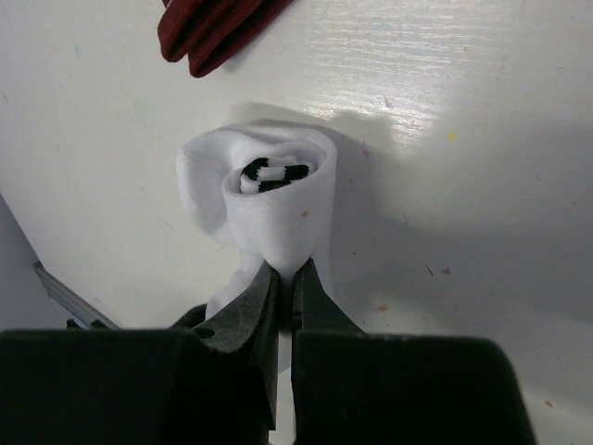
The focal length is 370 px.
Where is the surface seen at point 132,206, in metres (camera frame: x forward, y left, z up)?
(0.277, 0.131, 0.011)

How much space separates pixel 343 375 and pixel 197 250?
23.1 cm

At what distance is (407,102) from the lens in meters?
0.117

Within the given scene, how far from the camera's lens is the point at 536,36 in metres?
0.090

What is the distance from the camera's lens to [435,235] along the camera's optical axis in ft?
0.445

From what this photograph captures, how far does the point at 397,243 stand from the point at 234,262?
0.117 m

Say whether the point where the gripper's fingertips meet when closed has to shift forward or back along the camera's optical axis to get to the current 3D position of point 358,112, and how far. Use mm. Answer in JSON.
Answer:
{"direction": "back", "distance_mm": 20}

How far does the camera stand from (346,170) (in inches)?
5.68

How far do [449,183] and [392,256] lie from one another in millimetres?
43

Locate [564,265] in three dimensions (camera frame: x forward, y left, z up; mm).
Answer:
(113, -82, -14)

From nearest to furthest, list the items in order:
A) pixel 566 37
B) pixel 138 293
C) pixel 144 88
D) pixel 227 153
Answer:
pixel 566 37
pixel 227 153
pixel 144 88
pixel 138 293

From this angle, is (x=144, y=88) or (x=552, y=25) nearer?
(x=552, y=25)

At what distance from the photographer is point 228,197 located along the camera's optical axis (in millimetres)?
134

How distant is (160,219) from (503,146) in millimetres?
225

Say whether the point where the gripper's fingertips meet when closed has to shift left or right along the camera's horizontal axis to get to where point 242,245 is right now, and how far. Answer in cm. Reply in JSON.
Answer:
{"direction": "left", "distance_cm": 1.9}

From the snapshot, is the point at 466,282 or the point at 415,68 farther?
the point at 466,282

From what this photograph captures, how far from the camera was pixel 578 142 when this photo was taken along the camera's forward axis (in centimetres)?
9.6

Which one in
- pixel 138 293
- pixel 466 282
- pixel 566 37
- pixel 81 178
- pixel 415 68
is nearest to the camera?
pixel 566 37

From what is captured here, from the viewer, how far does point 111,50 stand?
0.197m

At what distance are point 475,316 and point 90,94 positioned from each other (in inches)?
10.04

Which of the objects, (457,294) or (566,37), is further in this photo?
(457,294)

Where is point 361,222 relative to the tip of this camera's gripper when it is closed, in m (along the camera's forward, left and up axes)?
(0.004, -0.030, 0.018)

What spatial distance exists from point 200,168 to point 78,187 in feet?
0.749

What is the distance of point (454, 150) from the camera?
0.116 meters

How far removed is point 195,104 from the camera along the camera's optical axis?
0.178 meters

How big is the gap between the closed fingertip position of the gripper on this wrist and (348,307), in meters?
0.053

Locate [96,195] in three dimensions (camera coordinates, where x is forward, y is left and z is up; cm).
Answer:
(31.0, 17.8, 2.2)
